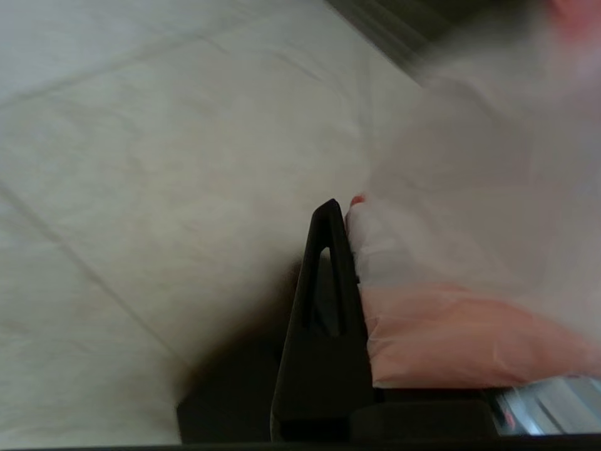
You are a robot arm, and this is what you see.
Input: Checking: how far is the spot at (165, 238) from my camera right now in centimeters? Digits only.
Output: 39.8
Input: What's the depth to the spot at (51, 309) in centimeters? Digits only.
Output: 39.7
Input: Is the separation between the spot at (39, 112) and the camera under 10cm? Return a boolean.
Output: False
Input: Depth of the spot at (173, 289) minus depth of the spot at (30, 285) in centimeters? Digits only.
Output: 7.3
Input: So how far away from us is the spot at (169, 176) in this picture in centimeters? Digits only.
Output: 35.6
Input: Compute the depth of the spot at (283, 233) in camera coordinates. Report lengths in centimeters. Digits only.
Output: 45.9
